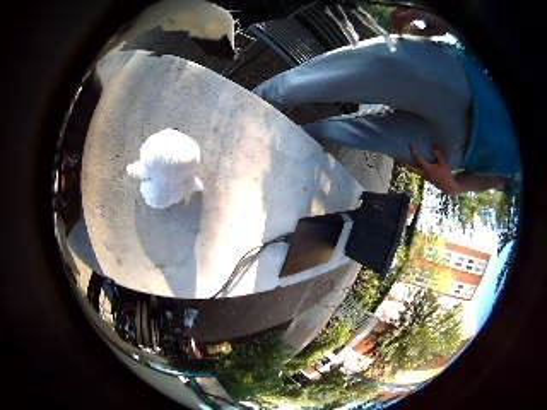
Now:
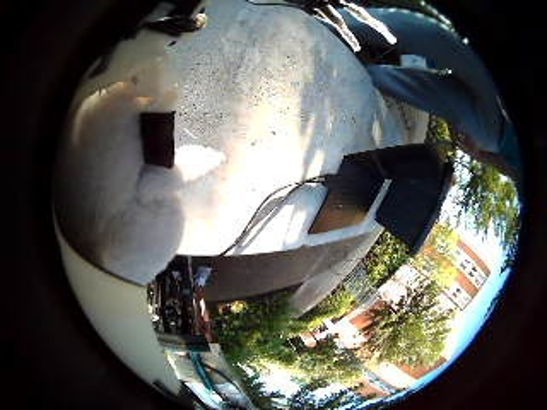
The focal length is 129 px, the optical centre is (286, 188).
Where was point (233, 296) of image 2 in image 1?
[222, 337]
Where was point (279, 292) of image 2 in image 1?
[269, 332]
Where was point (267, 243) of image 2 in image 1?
[246, 288]
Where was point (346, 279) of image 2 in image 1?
[338, 309]
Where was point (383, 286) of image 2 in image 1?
[379, 307]
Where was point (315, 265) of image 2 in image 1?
[301, 301]
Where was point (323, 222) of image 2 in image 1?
[293, 267]
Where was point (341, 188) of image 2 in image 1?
[301, 240]
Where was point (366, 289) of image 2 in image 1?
[362, 315]
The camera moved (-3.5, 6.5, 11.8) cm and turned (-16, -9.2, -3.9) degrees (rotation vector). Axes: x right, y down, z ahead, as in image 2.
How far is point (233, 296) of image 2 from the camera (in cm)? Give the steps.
In image 1: (222, 337)
Lens distortion: too large to triangulate
Depth by eye ≈ 122.0 cm
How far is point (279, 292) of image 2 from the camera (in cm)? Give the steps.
In image 1: (269, 332)
Lens distortion: too large to triangulate
Depth by eye ≈ 169.7 cm
